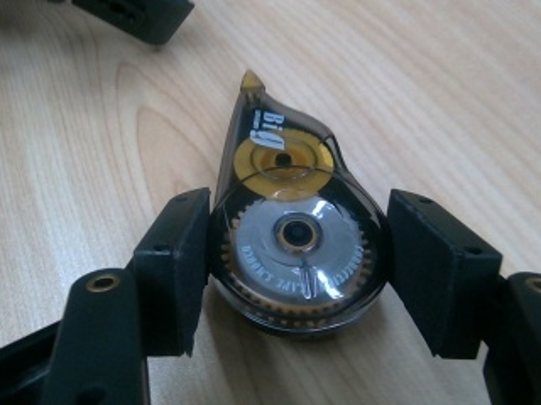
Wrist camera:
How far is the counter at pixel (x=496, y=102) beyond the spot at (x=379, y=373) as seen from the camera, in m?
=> Depth difference is 0.051 m.
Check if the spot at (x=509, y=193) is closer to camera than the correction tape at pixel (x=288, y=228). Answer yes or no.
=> no
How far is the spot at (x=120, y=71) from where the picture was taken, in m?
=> 0.155 m.
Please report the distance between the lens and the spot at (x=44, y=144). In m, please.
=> Roughly 0.136 m from the viewpoint.
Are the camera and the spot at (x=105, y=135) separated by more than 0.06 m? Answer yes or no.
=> yes
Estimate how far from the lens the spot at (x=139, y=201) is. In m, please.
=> Depth: 0.126 m.
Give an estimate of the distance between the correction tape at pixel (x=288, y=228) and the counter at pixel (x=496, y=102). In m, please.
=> Estimated: 0.122 m.
